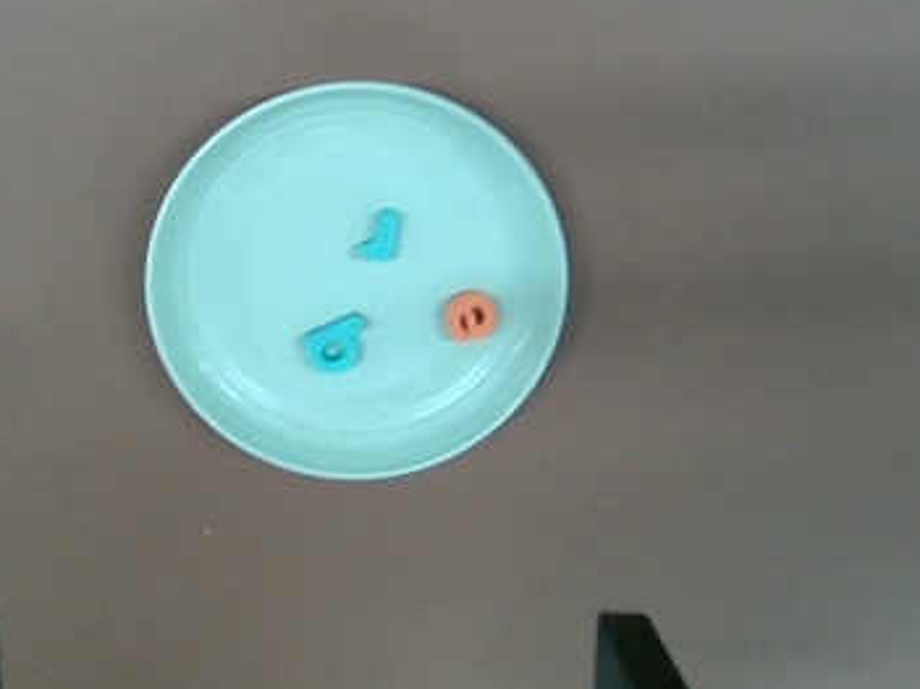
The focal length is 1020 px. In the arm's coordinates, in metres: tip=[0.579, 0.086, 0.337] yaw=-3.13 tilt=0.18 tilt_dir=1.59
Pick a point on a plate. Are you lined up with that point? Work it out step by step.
Plate: pixel (323, 234)
Going straight down, the gripper lands at: (341, 188)
Error right in the image ≈ -0.009 m
Error up in the image ≈ -0.023 m
Image right, in the arm's axes = (cos(yaw), sin(yaw)) = (cos(-3.13), sin(-3.13)) = (-1.000, -0.012)
Image up, in the arm's axes = (-sin(yaw), cos(yaw)) = (0.012, -1.000)
Move = error right × image right + error up × image up = -0.009 × (-1.000, -0.012) + (-0.023) × (0.012, -1.000) = (0.009, 0.023) m
Goal = tip + move = (0.579, 0.086) + (0.009, 0.023) = (0.588, 0.109) m
Length of the move = √(0.009² + 0.023²) = 0.025 m
Lined up (within 0.02 m)? 0.025 ≥ 0.02, so no
